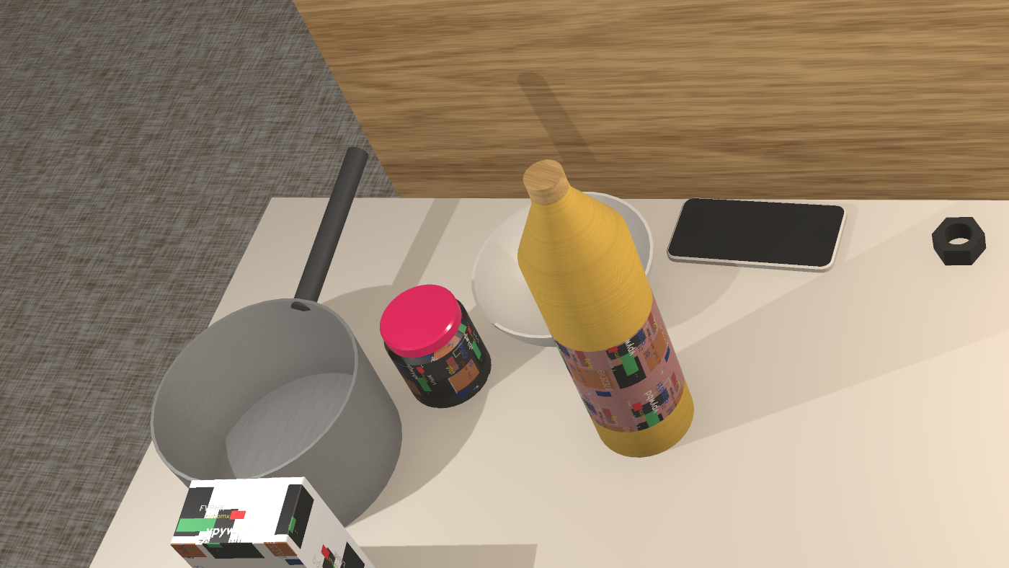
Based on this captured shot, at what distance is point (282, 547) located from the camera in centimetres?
107.4

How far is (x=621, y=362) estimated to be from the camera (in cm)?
112.0

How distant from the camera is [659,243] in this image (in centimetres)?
136.9

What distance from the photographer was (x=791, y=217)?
1.33m

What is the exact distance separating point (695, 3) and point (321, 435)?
61.5 centimetres

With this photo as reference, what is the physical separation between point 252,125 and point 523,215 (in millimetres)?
1821

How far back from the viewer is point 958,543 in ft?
3.54

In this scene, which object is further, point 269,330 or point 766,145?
point 766,145

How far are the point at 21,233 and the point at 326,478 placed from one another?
6.872 feet

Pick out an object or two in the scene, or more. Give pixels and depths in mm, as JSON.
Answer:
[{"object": "phone", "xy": [758, 234], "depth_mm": 1326}, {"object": "nut", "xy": [958, 231], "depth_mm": 1255}]

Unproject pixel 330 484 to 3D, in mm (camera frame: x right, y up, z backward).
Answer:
(-151, -173, -1228)

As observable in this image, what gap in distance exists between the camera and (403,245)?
1.48 metres

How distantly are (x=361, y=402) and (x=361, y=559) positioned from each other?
136 millimetres

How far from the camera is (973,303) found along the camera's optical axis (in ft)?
3.98

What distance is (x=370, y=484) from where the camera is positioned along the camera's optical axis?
49.86 inches

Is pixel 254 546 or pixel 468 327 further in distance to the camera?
pixel 468 327

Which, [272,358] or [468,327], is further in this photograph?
[272,358]

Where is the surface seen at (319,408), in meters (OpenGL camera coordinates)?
(-0.178, -0.120, -1.365)
